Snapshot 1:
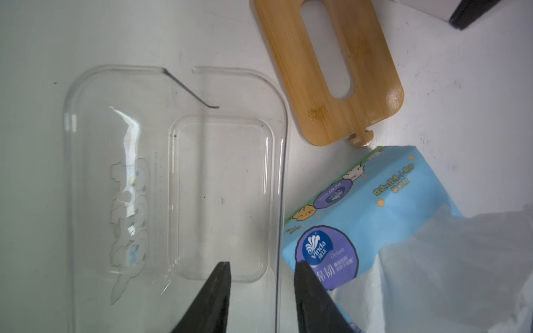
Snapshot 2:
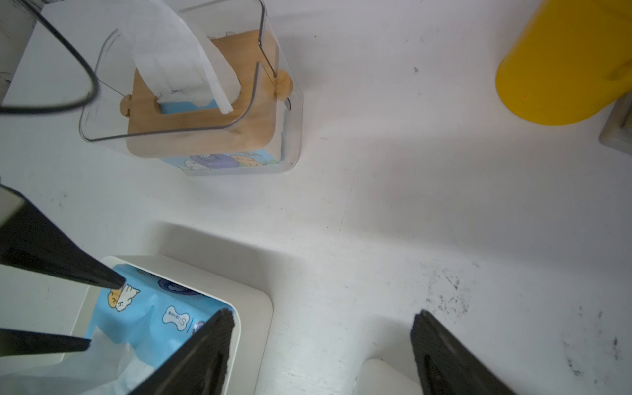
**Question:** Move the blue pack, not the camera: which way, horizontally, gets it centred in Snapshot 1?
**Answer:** left

